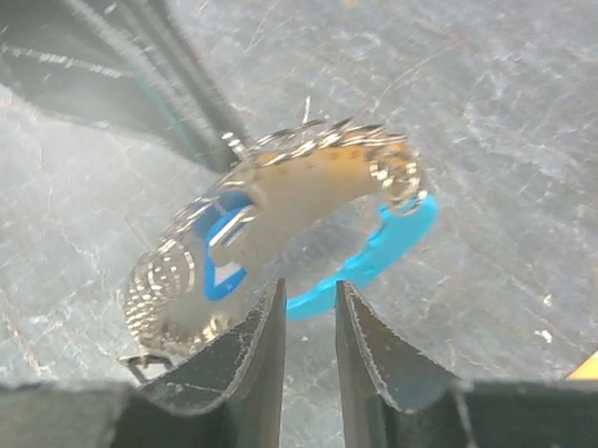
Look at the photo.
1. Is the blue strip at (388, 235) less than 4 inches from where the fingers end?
Yes
